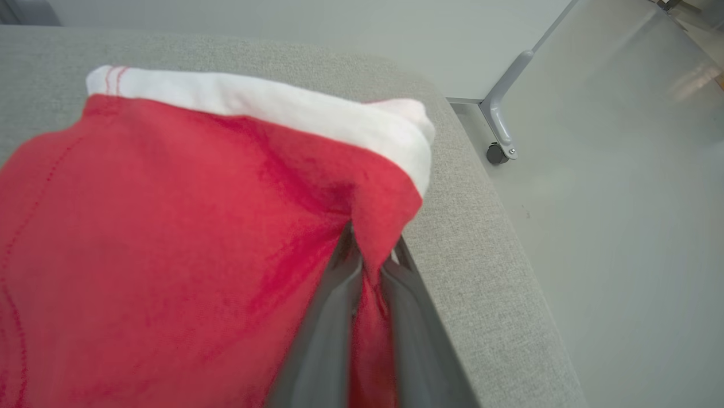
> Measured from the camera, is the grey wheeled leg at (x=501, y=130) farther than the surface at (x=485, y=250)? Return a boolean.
true
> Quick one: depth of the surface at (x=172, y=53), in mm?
roughly 213 mm
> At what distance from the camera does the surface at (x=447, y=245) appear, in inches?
roughly 8.0 in
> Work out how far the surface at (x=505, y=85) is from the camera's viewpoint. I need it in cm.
roughly 74.5 cm
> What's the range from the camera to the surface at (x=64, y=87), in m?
roughly 0.170 m
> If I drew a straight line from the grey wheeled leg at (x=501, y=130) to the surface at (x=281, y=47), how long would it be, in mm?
roughly 648 mm
